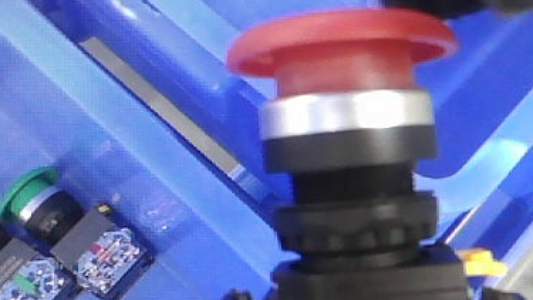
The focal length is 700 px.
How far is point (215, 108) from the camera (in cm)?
32.1
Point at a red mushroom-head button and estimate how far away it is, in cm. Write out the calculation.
Location: (340, 43)
Opposite edges: (226, 59), (457, 42)
Size in pixels = sqrt((457 - 226)^2 + (59 - 42)^2) = 232 px
Physical size ≈ 3.6 cm
Distance = focal length * physical size / size in pixels = 700 * 3.6 / 232 = 10.9 cm
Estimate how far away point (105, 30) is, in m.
0.355
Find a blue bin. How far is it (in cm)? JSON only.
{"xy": [127, 130], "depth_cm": 26.1}
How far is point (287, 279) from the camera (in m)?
0.107
